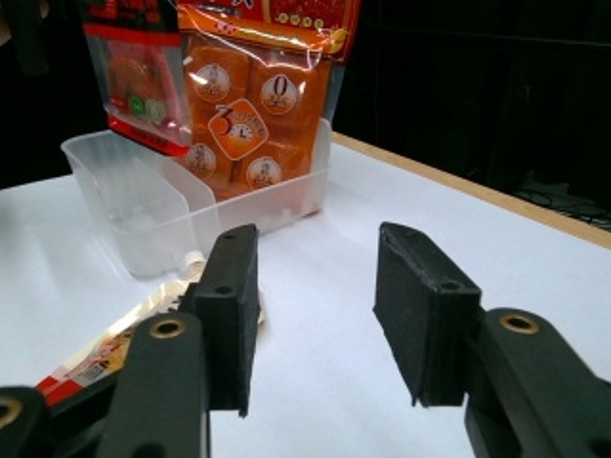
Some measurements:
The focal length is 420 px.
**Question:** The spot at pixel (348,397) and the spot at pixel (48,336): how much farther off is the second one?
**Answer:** 3.9 centimeters.

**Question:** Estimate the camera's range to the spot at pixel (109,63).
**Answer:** 32.2 centimeters.

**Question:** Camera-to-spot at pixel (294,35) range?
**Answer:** 39.9 centimeters.

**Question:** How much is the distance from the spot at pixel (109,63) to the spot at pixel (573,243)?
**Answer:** 43.5 centimeters.

